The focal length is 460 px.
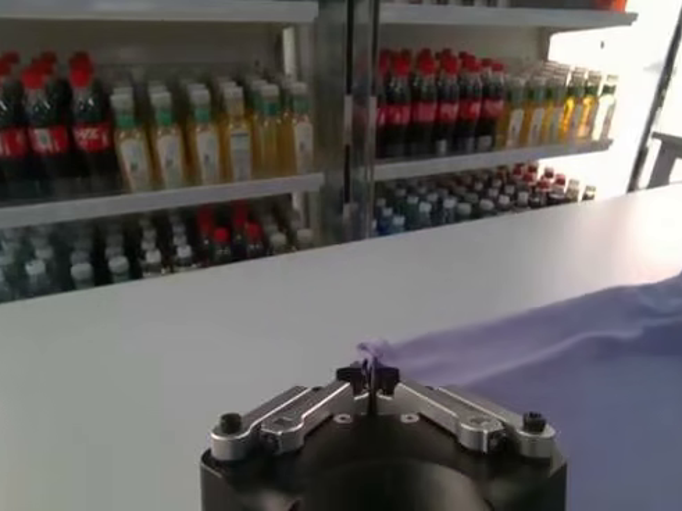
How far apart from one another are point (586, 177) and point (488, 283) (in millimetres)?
1267

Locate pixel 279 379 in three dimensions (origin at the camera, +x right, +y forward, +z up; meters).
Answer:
(-0.049, 0.367, -0.100)

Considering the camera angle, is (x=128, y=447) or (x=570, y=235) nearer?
(x=128, y=447)

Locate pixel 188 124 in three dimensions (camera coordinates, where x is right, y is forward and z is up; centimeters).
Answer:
(-32.0, 96.0, 27.4)

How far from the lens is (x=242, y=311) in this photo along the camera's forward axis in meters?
0.448

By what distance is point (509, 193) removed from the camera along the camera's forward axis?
4.672 ft

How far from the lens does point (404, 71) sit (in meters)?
1.109

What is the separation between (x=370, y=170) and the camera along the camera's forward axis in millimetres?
1016

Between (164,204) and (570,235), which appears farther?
(164,204)

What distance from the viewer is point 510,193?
142.2 centimetres

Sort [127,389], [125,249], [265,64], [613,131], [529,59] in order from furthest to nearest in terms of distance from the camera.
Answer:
[529,59]
[613,131]
[265,64]
[125,249]
[127,389]

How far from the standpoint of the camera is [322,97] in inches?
40.68

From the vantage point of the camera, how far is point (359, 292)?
1.589ft

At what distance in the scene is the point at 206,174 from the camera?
986mm

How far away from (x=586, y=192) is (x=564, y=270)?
1096 millimetres

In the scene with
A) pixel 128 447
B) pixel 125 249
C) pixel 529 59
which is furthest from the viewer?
pixel 529 59

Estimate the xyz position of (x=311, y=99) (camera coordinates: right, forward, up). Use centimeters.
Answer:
(-6.6, 104.7, 35.4)

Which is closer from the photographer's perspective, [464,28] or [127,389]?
[127,389]

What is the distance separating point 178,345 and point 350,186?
68.9cm

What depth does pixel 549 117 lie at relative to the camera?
131.0 centimetres

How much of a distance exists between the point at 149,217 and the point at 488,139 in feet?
3.045

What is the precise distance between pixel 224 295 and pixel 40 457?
21.5 centimetres

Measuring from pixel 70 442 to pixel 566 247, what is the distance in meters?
0.572
